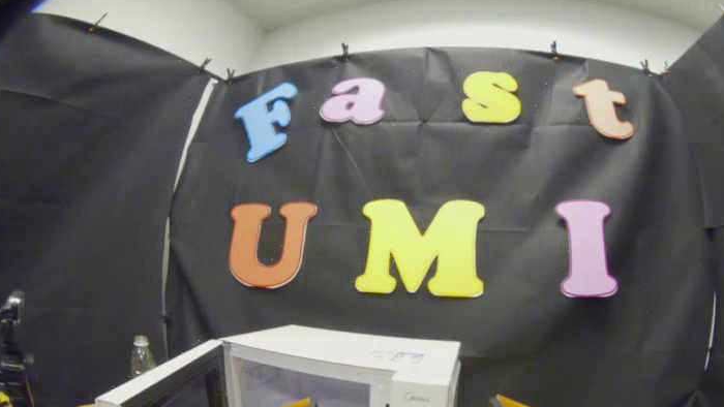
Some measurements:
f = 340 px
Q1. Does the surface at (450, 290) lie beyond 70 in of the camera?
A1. nope

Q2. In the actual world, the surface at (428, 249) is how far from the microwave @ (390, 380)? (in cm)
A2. Straight line: 53.8 cm.

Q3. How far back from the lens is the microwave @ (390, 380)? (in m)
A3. I'd say 0.413 m.

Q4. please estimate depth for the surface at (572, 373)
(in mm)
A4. It's roughly 641 mm from the lens.

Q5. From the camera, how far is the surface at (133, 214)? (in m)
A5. I'd say 1.044 m.

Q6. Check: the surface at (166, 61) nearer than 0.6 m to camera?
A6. nope

